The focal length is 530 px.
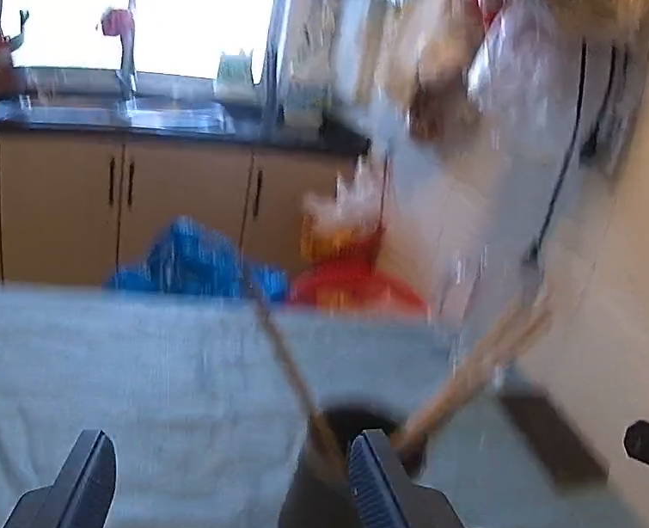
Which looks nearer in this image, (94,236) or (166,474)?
(166,474)

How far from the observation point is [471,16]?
913mm

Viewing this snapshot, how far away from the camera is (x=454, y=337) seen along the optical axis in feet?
2.176

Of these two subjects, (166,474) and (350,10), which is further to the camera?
(350,10)

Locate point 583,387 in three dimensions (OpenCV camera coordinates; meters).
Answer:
(0.397, 0.174, 0.716)

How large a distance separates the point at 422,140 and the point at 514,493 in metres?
0.884

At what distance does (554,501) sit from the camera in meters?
0.452

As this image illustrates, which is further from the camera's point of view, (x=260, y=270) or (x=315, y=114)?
(x=315, y=114)

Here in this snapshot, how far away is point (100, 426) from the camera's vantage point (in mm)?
421

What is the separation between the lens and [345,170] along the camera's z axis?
5.249 feet

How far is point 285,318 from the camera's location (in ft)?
2.203

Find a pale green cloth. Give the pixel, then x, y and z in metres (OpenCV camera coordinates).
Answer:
[102, 386], at (-0.208, 0.116, 0.460)

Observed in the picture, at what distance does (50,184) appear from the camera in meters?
1.356

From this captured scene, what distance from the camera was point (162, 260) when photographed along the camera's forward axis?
3.360 ft

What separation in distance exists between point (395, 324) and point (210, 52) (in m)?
1.618

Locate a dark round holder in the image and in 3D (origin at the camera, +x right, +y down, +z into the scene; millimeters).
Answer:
[321,506], at (2, 153, 310)

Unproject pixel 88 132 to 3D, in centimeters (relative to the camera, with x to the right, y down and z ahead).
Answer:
(-64.1, -37.8, 133.7)

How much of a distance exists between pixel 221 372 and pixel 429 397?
236 mm

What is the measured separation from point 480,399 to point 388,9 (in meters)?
1.206
